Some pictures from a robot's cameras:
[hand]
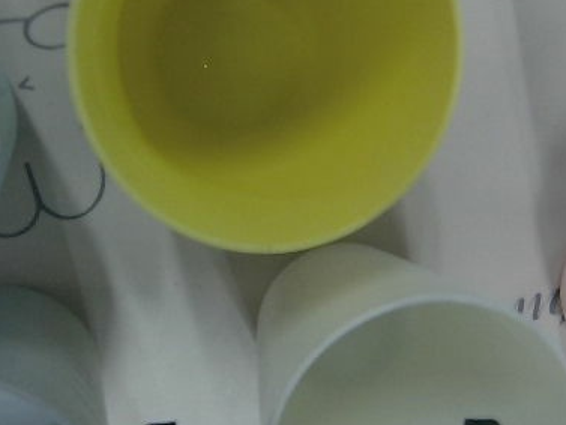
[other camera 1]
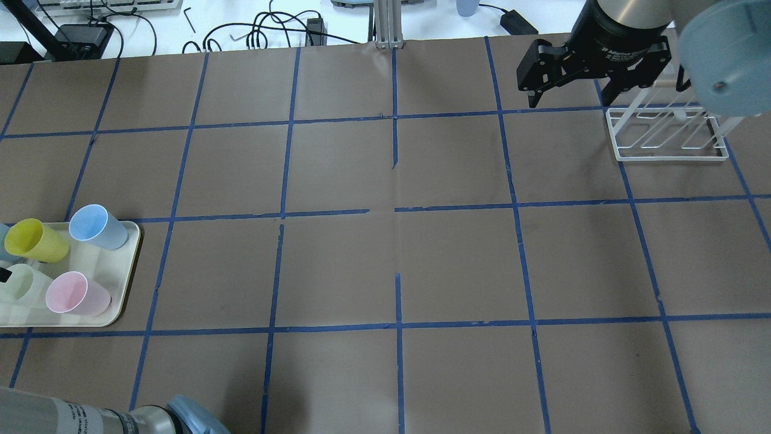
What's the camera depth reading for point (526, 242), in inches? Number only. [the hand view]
9.6
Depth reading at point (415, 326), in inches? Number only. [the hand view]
9.1
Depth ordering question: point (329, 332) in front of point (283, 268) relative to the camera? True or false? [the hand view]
True
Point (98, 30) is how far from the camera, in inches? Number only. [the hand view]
5.6
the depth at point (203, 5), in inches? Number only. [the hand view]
8.0
